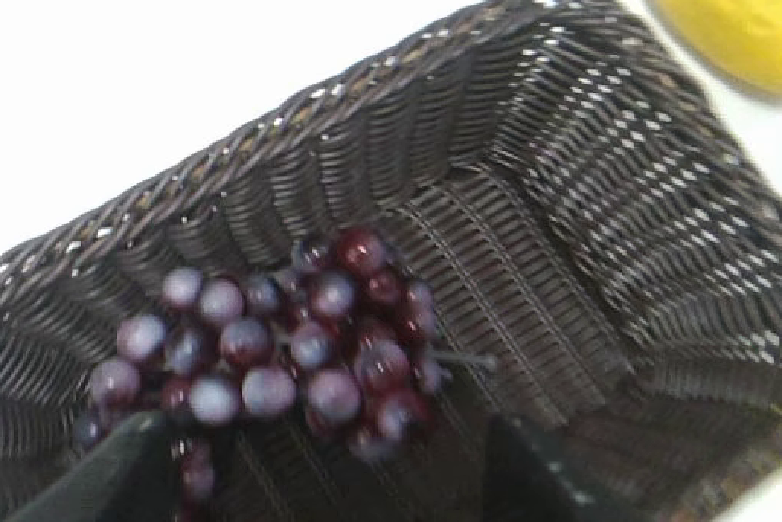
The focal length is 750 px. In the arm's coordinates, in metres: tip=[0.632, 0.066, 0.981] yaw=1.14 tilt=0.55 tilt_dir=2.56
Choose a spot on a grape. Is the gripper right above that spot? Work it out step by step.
Grape: pixel (267, 388)
Spot straight below the gripper: (275, 428)
Offset right in the image ~ -0.007 m
Offset up in the image ~ 0.017 m
Image right, in the arm's axes = (cos(yaw), sin(yaw)) = (cos(1.14), sin(1.14)) = (0.418, 0.909)
Image up, in the arm's axes = (-sin(yaw), cos(yaw)) = (-0.909, 0.418)
Move = offset right * image right + offset up * image up = -0.007 * (0.418, 0.909) + 0.017 * (-0.909, 0.418) = (-0.018, 0.001) m
New position = tip + move = (0.632, 0.066) + (-0.018, 0.001) = (0.614, 0.067) m
Length of the move = sqrt((-0.018)**2 + 0.001**2) = 0.018 m
Lined up (within 0.02 m)? 0.018 < 0.02, so yes
